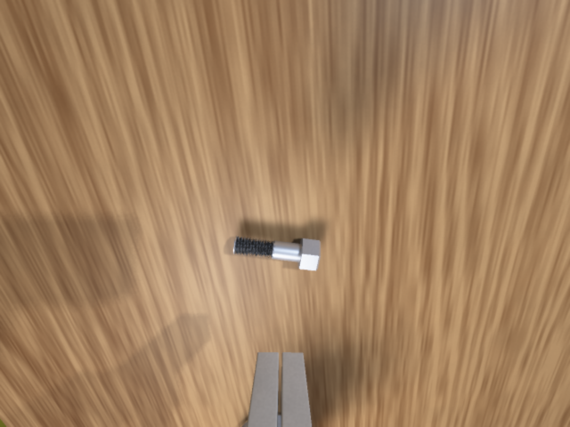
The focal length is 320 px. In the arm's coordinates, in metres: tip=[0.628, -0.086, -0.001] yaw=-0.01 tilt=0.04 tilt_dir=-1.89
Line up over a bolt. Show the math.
Bolt: at (282, 251)
Spot straight below the gripper: (283, 255)
Error right in the image ≈ -0.001 m
Error up in the image ≈ 0.002 m
Image right, in the arm's axes = (cos(yaw), sin(yaw)) = (cos(-0.01), sin(-0.01)) = (1.000, -0.010)
Image up, in the arm's axes = (-sin(yaw), cos(yaw)) = (0.010, 1.000)
Move = error right * image right + error up * image up = -0.001 * (1.000, -0.010) + 0.002 * (0.010, 1.000) = (-0.001, 0.002) m
Goal = tip + move = (0.628, -0.086) + (-0.001, 0.002) = (0.627, -0.084) m
Length of the move = sqrt((-0.001)^2 + 0.002^2) = 0.002 m
Lined up before moving (within 0.02 m)? 0.002 < 0.02, so yes
